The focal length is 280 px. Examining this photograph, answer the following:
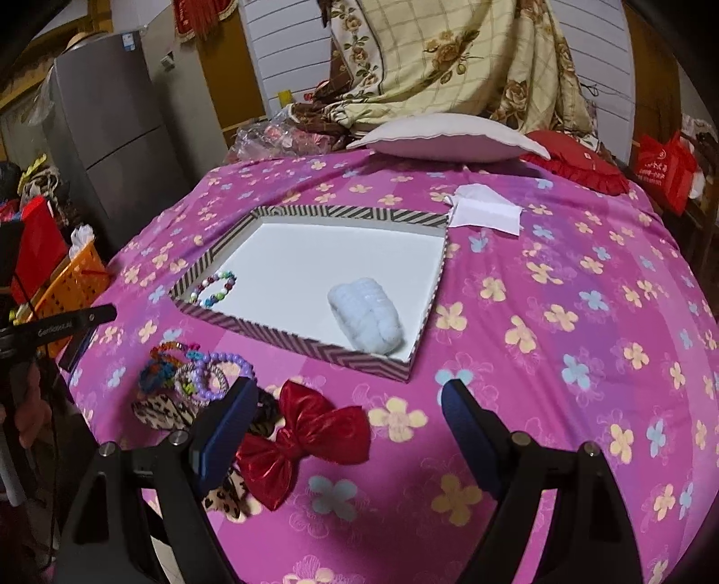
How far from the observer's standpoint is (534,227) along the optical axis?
35.0cm

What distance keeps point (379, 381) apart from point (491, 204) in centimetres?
32.6

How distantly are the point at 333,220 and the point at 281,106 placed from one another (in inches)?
42.69

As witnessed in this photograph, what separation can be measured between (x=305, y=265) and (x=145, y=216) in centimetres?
131.2

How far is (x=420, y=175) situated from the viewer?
52.9 cm

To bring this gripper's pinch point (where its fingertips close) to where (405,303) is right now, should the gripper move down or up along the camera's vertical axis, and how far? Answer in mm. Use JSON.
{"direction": "up", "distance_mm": 41}

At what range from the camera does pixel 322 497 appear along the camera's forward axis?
17.2cm

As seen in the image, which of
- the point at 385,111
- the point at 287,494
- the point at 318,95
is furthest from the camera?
the point at 318,95

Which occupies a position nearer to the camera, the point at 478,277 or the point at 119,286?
the point at 478,277

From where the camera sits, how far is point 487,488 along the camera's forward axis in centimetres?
6.2

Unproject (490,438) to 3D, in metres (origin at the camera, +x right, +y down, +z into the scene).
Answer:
(0.045, 0.041, 0.070)

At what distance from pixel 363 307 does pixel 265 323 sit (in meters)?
0.128

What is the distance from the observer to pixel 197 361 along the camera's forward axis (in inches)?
10.19

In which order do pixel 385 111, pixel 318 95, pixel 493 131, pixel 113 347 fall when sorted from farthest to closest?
1. pixel 318 95
2. pixel 385 111
3. pixel 493 131
4. pixel 113 347

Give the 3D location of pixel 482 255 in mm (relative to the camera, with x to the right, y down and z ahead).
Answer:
(176, -67, 322)

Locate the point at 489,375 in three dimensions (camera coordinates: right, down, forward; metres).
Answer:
(0.126, 0.060, 0.215)

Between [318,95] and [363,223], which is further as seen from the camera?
[318,95]

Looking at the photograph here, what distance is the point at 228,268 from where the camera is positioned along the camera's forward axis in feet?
1.301

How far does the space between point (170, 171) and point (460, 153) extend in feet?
4.819

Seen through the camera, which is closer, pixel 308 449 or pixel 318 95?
pixel 308 449

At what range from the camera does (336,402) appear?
0.228m

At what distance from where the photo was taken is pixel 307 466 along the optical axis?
19.1 centimetres

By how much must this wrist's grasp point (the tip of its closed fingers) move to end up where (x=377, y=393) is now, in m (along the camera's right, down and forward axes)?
(0.025, 0.038, 0.098)

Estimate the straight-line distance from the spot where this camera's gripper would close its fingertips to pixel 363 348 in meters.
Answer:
0.102

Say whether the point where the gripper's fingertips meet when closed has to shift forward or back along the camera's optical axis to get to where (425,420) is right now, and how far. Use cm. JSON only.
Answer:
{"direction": "forward", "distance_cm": 7.3}

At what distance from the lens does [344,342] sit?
26.8 cm
